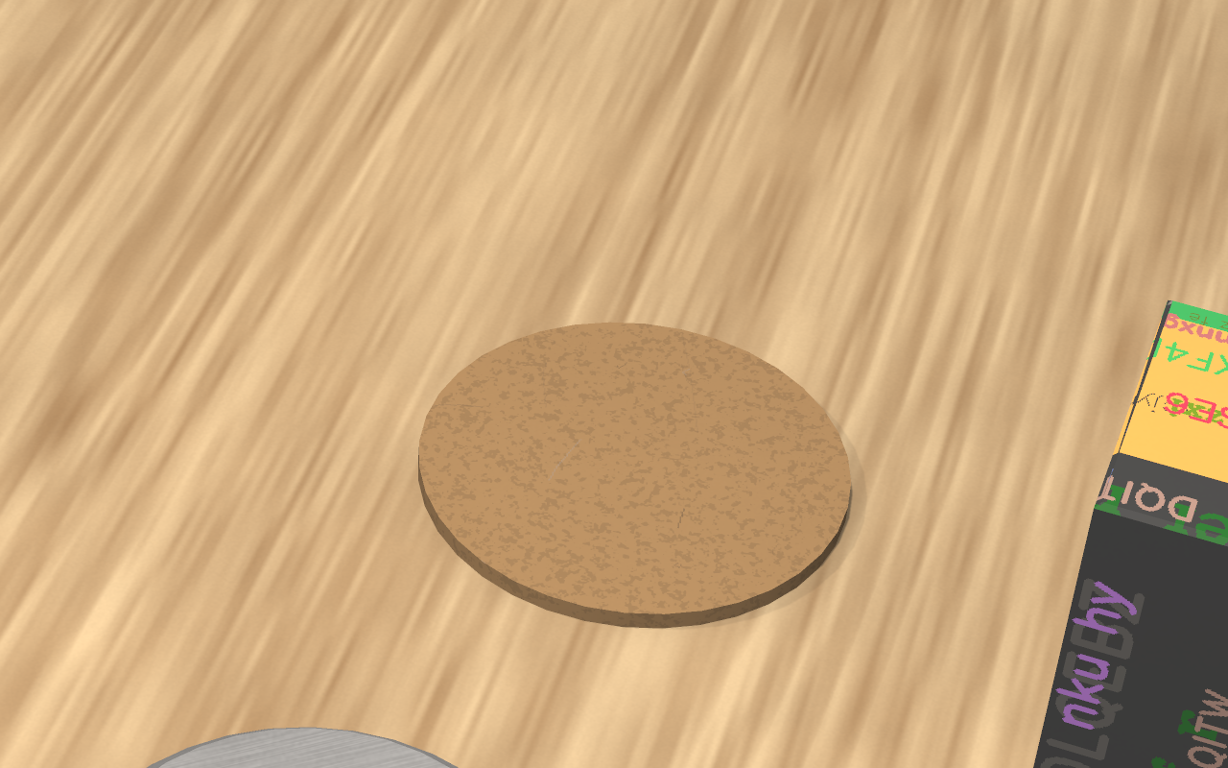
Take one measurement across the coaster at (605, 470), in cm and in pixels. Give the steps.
True span ≈ 9.1 cm
Endpoints: (419, 442), (847, 508)
Span in the image = √((847 − 419)² + (508 − 442)²) = 433 px
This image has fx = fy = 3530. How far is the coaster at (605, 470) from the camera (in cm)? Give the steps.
Depth = focal length × true span ÷ span in the image = 3530 × 9.1 ÷ 433 = 74.2 cm
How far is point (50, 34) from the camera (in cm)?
84.7
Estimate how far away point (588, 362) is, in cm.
76.5
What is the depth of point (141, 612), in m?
0.702
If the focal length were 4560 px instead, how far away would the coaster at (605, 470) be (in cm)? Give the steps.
Depth = focal length × true span ÷ span in the image = 4560 × 9.1 ÷ 433 = 95.8 cm
